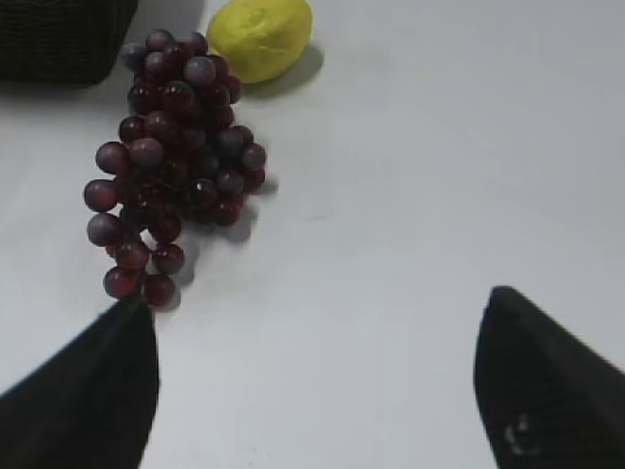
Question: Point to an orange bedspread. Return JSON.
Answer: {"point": null}

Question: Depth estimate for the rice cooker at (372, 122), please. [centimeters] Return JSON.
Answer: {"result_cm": null}

